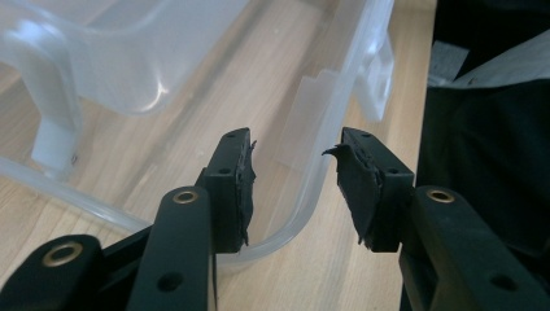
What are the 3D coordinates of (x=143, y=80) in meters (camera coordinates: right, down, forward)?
(-0.111, -0.063, 0.237)

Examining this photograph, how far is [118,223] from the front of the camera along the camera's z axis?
18.2 centimetres

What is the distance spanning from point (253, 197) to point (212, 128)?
0.07 metres

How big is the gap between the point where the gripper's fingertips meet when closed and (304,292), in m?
0.11

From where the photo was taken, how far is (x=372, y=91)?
183 mm

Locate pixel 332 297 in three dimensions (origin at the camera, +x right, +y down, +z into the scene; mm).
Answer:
(38, 92, 183)

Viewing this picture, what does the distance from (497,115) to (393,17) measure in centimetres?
16.6

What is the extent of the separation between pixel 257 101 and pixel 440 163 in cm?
19.1

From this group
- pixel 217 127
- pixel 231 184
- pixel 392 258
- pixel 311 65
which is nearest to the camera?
pixel 231 184

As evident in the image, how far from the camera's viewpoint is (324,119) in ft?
0.40

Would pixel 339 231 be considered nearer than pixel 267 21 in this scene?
Yes

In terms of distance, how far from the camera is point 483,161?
0.25m

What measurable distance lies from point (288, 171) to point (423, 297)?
156mm

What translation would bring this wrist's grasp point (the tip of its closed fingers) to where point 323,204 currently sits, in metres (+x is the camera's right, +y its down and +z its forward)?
(0.027, 0.029, 0.100)

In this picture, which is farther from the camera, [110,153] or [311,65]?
[311,65]

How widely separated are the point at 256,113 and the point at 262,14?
5.24 inches

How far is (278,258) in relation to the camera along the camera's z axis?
7.44 inches

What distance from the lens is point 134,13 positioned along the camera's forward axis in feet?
0.90

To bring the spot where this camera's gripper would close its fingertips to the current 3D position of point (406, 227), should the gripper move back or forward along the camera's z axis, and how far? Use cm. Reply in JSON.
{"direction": "back", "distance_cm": 3.4}

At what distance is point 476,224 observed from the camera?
64 millimetres

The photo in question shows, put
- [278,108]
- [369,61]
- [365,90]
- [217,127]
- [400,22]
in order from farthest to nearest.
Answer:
[400,22], [278,108], [217,127], [365,90], [369,61]

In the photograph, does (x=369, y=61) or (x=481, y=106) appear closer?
(x=369, y=61)

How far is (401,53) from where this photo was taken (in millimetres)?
314

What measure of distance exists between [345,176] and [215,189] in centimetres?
5.0

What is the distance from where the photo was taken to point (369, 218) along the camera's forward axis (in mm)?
84

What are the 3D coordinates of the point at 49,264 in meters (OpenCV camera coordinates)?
(-0.043, 0.021, 0.054)

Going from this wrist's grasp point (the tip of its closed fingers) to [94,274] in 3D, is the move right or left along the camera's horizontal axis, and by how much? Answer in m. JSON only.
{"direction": "left", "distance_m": 0.046}
